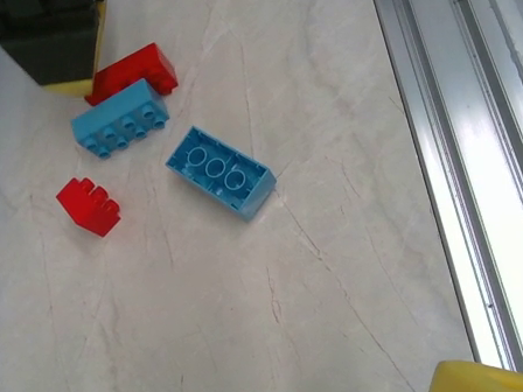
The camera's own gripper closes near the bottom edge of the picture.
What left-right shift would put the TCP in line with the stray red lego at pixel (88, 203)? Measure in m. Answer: left by 0.072 metres
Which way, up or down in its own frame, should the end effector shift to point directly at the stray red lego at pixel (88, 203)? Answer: down
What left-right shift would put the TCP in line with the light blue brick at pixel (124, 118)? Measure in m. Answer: left by 0.050 metres
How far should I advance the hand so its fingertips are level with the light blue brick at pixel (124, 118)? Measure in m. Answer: 0.248 metres
